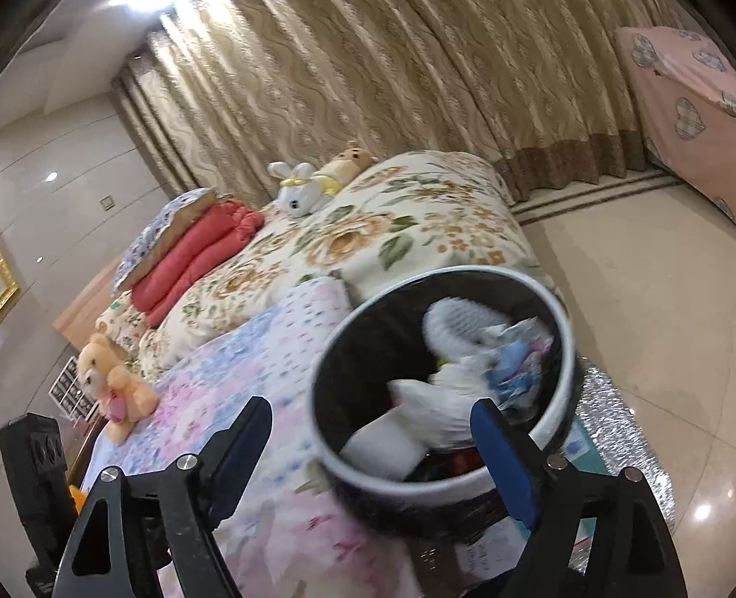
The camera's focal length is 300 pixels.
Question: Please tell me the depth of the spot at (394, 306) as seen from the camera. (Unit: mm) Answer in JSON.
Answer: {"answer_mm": 289}

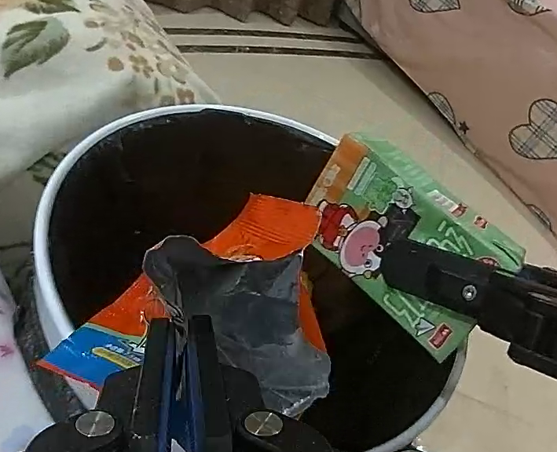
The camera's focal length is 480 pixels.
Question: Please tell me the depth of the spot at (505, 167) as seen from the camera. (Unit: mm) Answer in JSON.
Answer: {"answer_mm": 1420}

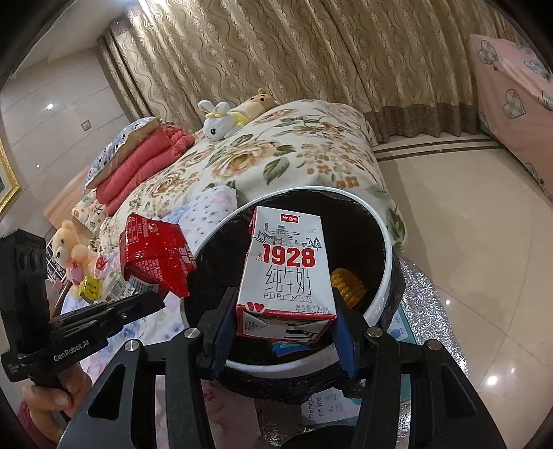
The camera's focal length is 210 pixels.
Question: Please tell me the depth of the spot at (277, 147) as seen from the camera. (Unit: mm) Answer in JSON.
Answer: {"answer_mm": 445}

